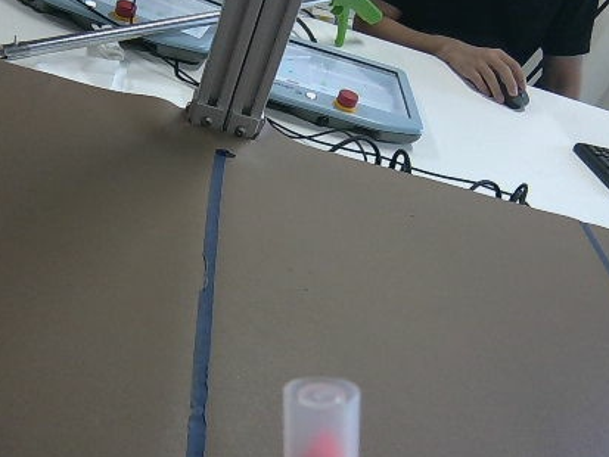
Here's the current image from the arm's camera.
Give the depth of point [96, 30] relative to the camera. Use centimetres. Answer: 85.5 cm
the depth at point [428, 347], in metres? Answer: 0.501 m
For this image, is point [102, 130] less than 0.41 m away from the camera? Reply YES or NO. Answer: NO
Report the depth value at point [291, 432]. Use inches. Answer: 6.2 in
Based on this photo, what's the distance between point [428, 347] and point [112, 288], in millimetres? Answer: 227 mm
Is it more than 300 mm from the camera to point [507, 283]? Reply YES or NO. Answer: YES
